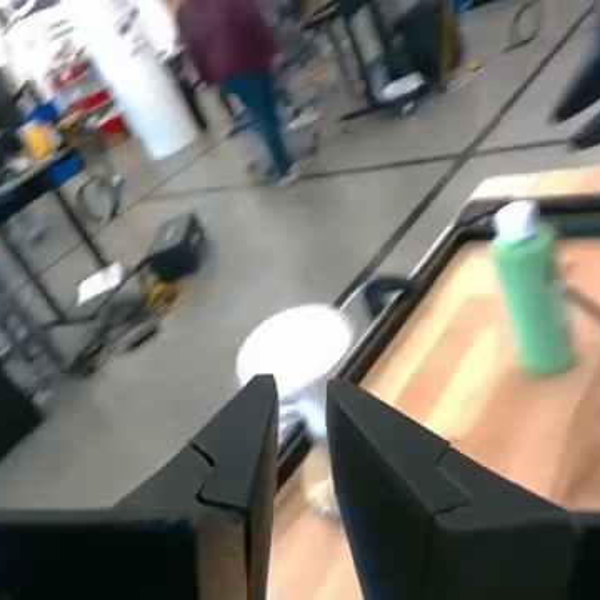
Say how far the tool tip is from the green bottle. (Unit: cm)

The green bottle is 39.5 centimetres away.

